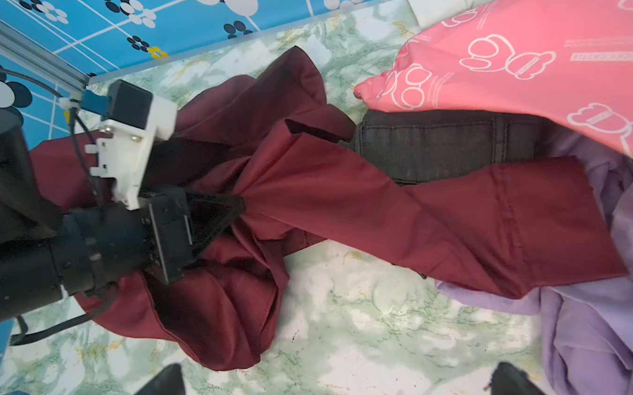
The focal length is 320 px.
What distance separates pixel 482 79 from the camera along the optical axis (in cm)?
24.0

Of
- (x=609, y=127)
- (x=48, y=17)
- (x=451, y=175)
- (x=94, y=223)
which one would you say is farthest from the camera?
(x=48, y=17)

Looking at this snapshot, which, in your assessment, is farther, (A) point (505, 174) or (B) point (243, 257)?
(B) point (243, 257)

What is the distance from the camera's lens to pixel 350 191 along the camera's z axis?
0.290m

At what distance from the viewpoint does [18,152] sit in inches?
7.31

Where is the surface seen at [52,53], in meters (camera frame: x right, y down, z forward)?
(-0.545, -0.280, 0.687)

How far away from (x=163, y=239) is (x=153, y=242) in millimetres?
14

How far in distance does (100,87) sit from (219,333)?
0.609 meters

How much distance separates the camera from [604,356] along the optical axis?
201mm

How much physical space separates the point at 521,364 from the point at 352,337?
156 millimetres

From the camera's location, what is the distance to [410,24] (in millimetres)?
410

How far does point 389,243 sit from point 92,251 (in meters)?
0.229

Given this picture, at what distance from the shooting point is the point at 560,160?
0.240 m

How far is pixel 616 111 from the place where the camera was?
184 millimetres

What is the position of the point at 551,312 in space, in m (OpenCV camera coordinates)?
(0.194, 0.089, 0.247)

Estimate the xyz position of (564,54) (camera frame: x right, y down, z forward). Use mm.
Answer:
(185, -100, 224)

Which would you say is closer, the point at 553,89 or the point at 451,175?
the point at 553,89

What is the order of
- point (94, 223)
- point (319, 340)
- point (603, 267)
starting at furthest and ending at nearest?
point (319, 340)
point (94, 223)
point (603, 267)

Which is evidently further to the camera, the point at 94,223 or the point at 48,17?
the point at 48,17

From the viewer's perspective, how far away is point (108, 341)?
478 millimetres

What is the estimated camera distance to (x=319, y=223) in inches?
11.59

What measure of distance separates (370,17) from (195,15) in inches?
12.18

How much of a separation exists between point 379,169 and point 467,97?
0.305 feet
